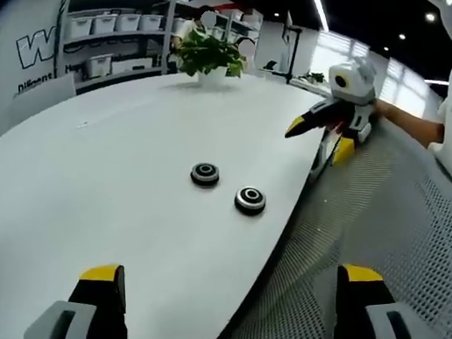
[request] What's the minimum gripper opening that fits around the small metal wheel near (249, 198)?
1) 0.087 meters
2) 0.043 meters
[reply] 2
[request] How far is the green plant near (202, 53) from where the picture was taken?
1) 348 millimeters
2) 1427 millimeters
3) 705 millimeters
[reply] 3
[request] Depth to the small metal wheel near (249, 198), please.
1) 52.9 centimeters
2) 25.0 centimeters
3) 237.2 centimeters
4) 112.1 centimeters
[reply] 2
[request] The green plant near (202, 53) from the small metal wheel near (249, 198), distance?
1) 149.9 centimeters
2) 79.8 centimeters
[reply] 2
